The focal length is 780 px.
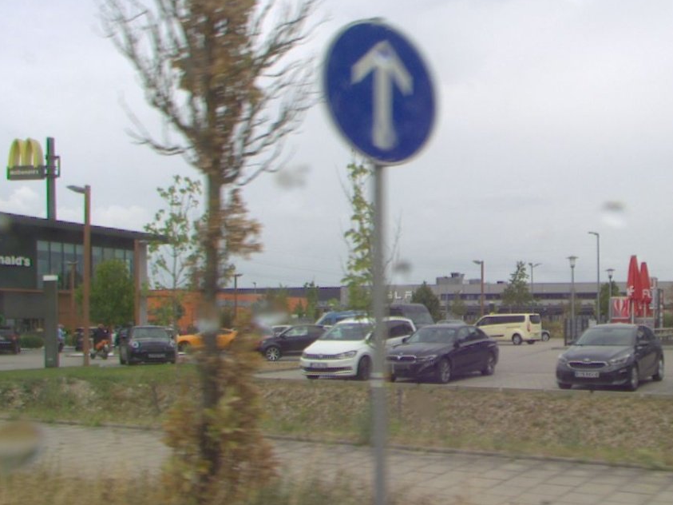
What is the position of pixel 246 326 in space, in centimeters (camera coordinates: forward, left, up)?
(450, 48, -40)

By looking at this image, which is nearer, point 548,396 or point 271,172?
point 271,172

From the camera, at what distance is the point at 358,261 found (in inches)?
536

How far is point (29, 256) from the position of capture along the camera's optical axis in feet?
216

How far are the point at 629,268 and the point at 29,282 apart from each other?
47711 millimetres

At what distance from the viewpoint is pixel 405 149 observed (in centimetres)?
349

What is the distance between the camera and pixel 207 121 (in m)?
4.41

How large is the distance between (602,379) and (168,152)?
13.9 meters

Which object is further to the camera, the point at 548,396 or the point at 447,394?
the point at 447,394

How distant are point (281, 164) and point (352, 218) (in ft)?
32.0

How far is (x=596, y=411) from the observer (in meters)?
14.9

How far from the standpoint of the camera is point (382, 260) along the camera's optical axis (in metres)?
14.4

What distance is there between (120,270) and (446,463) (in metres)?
39.0

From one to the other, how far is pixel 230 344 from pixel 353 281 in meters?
9.00

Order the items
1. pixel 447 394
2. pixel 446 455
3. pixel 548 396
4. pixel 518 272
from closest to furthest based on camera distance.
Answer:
pixel 446 455, pixel 548 396, pixel 447 394, pixel 518 272

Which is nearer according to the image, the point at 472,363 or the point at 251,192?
the point at 251,192

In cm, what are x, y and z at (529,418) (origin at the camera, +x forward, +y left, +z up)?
(1543, -392, -324)

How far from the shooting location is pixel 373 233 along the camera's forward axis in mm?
13417

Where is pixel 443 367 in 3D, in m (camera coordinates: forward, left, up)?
(19.49, -2.69, -2.78)

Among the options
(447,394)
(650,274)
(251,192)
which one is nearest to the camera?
(251,192)

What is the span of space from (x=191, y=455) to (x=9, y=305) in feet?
207

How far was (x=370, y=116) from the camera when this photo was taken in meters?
3.42

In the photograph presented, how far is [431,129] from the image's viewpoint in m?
3.55
